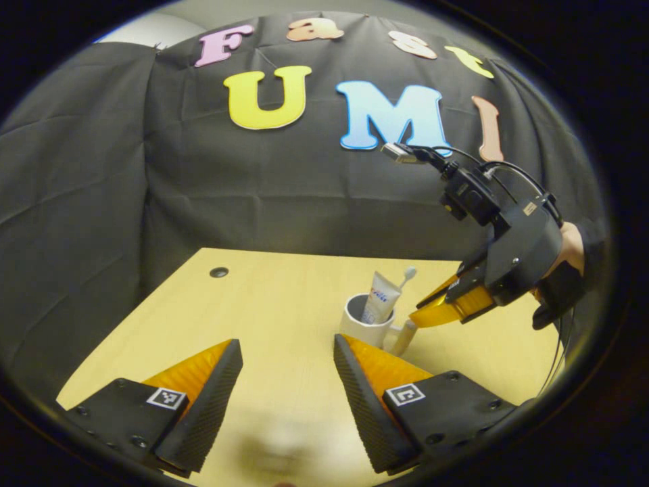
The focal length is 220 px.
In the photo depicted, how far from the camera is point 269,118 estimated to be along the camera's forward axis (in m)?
0.621

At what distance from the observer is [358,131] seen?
0.642 meters

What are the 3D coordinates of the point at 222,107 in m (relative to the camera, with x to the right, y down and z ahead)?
(-0.347, -0.589, 0.588)

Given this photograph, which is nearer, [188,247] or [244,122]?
[244,122]

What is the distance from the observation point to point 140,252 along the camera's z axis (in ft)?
2.398

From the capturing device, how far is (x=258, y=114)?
613 mm

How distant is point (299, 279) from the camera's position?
58.9cm

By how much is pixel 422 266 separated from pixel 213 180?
0.827m

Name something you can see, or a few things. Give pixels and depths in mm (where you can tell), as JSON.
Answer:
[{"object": "white cup", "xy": [361, 325]}, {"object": "toothpaste tube", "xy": [381, 299]}, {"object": "wooden desktop", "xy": [272, 304], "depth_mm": 480}, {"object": "toothbrush", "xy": [408, 273]}]

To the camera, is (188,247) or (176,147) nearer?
(176,147)

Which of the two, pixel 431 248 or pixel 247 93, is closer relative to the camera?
pixel 247 93

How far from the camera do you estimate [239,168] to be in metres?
0.682

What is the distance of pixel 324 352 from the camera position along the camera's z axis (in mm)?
362

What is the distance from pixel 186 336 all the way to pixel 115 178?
743 millimetres

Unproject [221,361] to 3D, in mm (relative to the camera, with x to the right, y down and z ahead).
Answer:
(-56, 78, 97)

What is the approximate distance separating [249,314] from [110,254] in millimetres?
679

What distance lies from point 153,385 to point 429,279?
0.696 metres

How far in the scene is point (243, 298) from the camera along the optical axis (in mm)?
487
